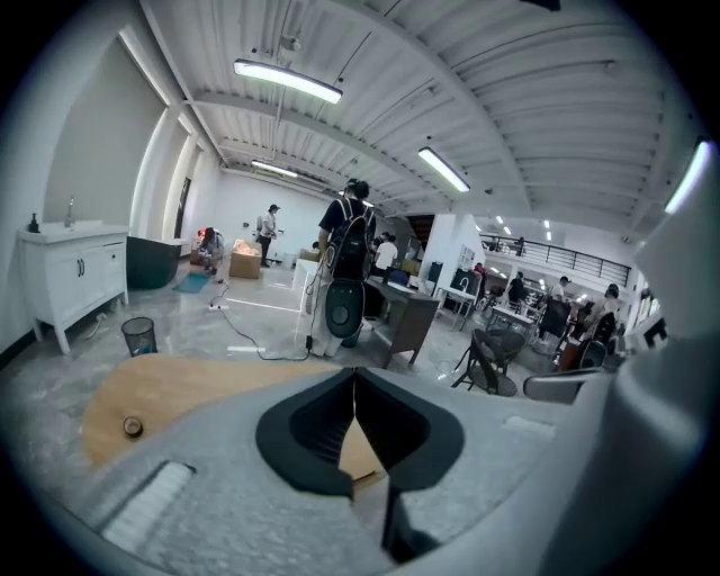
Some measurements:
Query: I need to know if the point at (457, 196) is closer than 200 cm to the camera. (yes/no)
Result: No.
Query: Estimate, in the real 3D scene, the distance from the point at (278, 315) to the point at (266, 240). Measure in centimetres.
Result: About 291.6 cm.
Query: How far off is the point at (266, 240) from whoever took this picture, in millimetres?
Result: About 4068 mm.
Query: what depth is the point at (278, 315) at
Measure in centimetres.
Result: About 202.2 cm.
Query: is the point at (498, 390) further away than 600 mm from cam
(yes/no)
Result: Yes.
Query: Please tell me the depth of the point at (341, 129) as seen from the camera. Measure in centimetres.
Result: About 221.9 cm.
